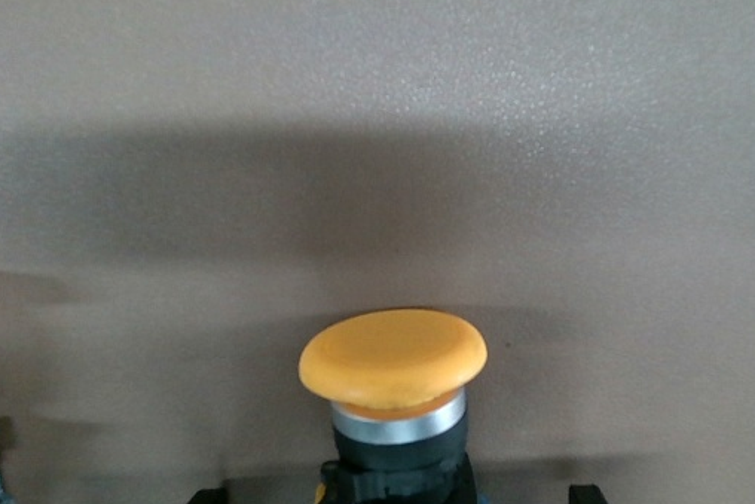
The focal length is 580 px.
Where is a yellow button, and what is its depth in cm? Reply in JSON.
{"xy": [385, 359], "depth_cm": 11.9}
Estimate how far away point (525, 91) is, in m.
0.13
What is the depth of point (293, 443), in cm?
14.8
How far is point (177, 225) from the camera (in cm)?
13.2
